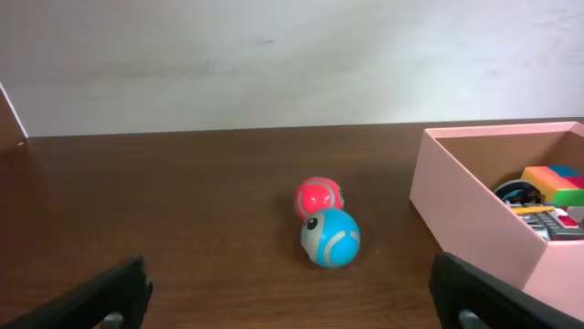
Operator: Which way should I push the red ball near [319, 193] to get it closer to the multicoloured cube near [557, 179]: left or right, from the camera's view?
A) left
B) right
Robot: B
Operator: If the multicoloured cube near [557, 179] drifted to the left in the image, would it gain clearance from the blue ball near [329, 236]?
A) no
B) yes
Robot: A
